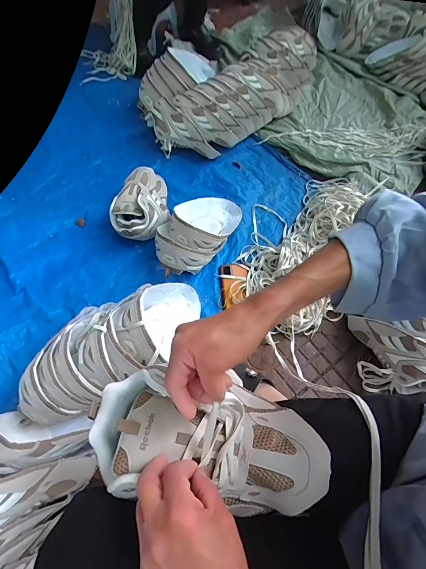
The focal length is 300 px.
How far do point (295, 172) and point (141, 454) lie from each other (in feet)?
3.348

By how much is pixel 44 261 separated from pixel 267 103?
0.903 metres

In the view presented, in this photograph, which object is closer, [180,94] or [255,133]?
[180,94]

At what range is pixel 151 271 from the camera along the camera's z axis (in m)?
0.834

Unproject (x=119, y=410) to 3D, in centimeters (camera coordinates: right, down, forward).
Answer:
(-10.7, 14.4, 34.4)

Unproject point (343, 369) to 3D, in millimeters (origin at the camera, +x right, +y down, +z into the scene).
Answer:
(324, 211, 749)

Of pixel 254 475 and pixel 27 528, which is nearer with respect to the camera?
pixel 254 475

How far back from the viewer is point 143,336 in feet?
1.893

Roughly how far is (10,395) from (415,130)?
5.183ft

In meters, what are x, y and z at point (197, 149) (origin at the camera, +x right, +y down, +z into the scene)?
(-0.051, -0.454, 1.018)

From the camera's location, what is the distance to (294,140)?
1.066 m

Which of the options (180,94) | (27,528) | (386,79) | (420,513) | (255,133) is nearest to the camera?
(420,513)

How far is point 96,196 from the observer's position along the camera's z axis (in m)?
0.934

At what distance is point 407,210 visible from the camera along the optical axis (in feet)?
0.898

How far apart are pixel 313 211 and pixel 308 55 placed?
756 millimetres

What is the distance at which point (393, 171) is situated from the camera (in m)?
1.093

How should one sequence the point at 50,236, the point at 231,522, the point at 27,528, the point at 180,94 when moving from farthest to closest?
the point at 180,94, the point at 50,236, the point at 27,528, the point at 231,522

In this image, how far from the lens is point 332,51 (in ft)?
4.210

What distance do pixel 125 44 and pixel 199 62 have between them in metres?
0.330

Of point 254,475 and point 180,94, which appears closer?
point 254,475

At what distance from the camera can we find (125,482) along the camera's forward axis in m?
0.269

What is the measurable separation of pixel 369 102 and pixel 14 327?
5.049 feet

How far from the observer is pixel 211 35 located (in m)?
1.298
